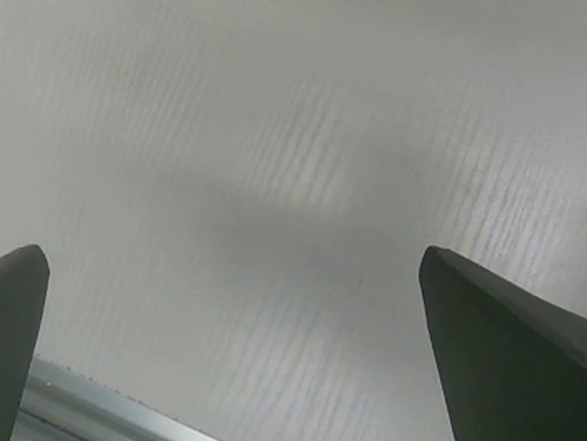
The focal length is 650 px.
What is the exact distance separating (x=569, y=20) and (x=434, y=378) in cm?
15.8

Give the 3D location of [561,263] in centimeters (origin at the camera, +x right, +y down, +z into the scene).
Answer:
(10.9, 1.7, 27.8)

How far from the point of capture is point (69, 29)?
28.8 cm

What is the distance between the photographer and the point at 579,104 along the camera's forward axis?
0.274 metres

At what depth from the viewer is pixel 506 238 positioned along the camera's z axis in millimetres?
279

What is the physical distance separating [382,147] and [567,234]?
8.3cm

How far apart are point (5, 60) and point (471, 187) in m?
0.218

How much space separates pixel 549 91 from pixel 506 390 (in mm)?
197

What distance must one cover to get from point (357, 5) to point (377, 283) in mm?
119

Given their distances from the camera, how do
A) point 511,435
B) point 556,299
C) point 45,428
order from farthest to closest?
point 45,428, point 556,299, point 511,435

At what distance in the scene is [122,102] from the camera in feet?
0.944

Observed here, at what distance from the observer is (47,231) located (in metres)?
0.294

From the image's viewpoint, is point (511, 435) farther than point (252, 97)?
No

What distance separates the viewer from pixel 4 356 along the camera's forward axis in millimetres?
123

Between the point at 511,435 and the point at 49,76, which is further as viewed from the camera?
the point at 49,76

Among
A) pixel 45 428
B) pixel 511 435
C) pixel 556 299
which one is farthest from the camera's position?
pixel 45 428

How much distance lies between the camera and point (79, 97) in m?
0.289

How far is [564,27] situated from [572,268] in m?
0.099

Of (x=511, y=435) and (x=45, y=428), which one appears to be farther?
(x=45, y=428)

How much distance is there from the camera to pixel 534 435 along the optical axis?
0.328 feet

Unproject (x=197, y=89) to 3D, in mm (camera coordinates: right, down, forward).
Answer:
(-43, -59, 285)

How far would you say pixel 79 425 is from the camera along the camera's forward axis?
0.300m

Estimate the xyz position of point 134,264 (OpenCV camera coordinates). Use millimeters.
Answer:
(-72, 19, 291)
